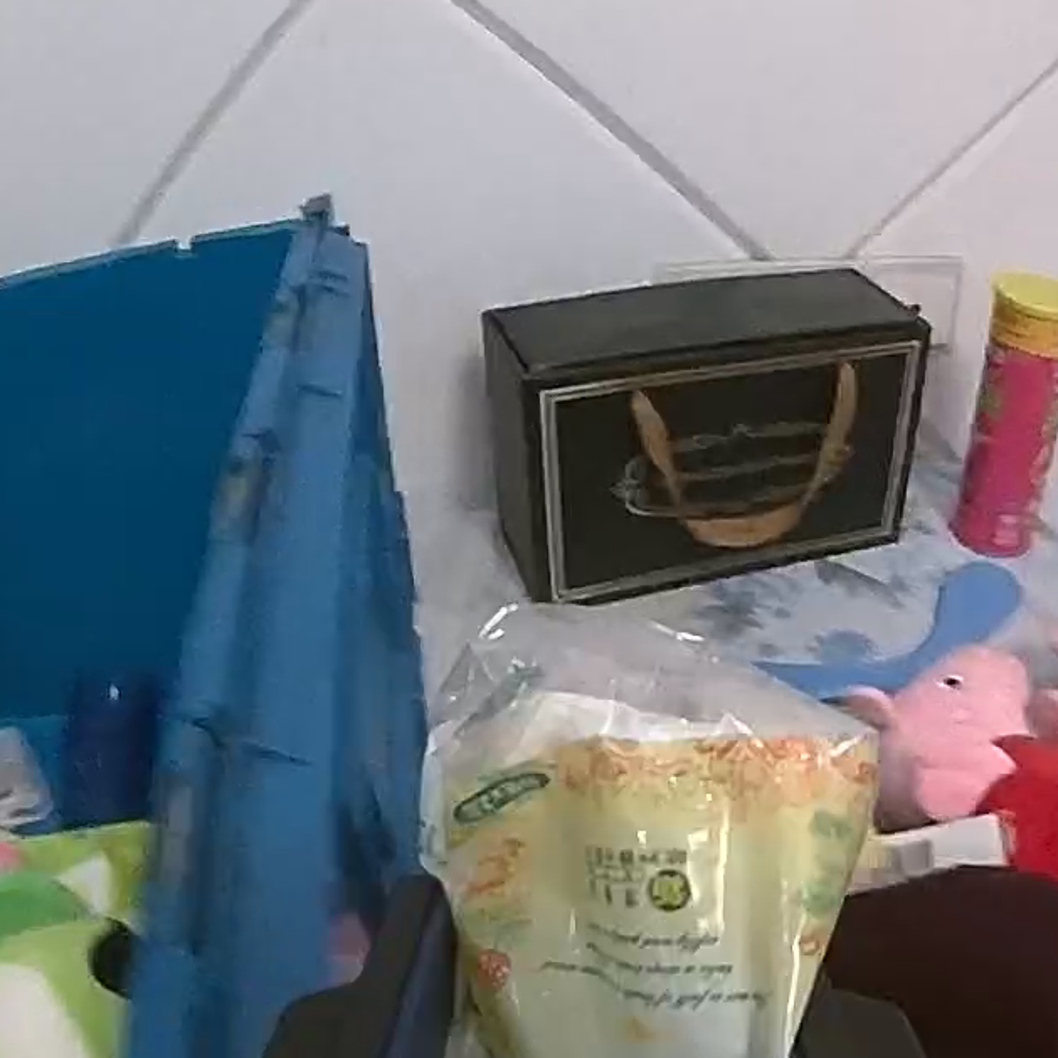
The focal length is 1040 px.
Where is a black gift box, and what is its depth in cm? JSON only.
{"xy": [720, 423], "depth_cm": 63.5}
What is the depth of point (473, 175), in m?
0.65
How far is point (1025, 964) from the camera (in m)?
0.37
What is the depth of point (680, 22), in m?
0.60
